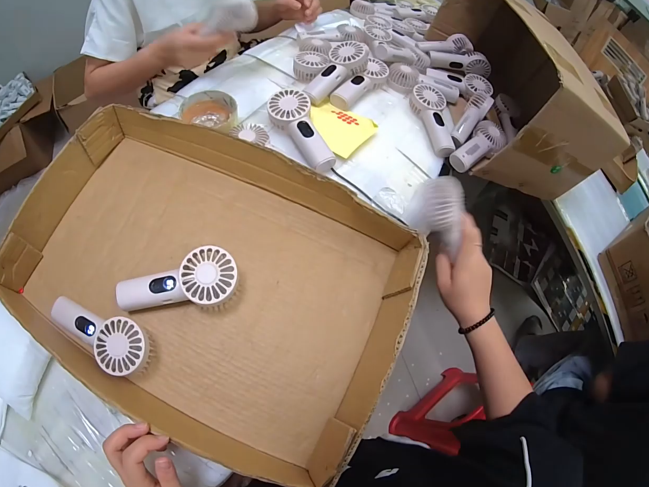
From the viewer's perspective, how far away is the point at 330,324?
1.166 feet

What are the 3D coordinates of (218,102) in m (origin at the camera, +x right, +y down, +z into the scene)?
(-0.151, -0.211, 0.429)

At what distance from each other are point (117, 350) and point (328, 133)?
1.288 feet

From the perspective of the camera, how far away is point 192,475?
0.27m

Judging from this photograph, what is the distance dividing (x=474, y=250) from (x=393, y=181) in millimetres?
152

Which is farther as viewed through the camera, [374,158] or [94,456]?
[374,158]

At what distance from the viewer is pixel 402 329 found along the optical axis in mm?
302

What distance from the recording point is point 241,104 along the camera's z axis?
0.47 metres

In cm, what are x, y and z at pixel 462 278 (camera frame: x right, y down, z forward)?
(17.6, 4.2, 38.3)

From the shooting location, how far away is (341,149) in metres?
0.44

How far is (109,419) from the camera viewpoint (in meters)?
0.27

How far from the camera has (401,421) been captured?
965 millimetres

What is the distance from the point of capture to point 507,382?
32.8cm

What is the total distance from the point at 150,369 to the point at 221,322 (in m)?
0.10

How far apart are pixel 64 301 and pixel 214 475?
0.863 ft

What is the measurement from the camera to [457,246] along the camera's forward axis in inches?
15.22

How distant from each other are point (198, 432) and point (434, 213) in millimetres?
351

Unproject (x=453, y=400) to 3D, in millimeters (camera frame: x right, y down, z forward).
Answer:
(462, 529, 957)

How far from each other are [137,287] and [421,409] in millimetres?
970
